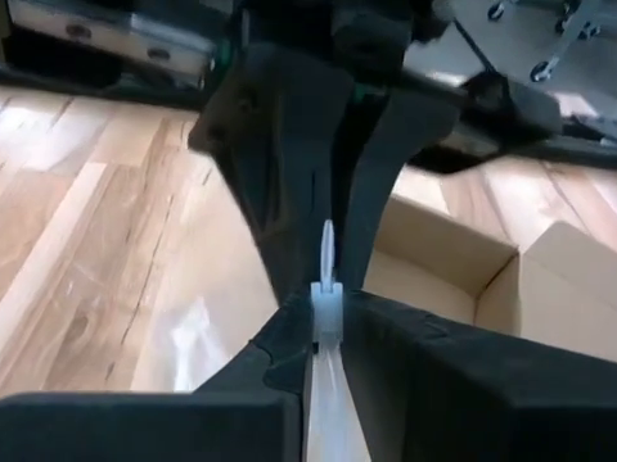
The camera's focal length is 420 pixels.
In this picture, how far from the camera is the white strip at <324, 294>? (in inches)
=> 4.2 in.
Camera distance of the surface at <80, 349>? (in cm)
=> 22.0 cm.
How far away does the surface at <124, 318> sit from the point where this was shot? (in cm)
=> 23.8 cm.
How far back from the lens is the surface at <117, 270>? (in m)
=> 0.261 m.
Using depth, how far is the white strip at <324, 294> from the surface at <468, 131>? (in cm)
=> 8.8 cm.
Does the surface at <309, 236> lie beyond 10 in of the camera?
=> No.
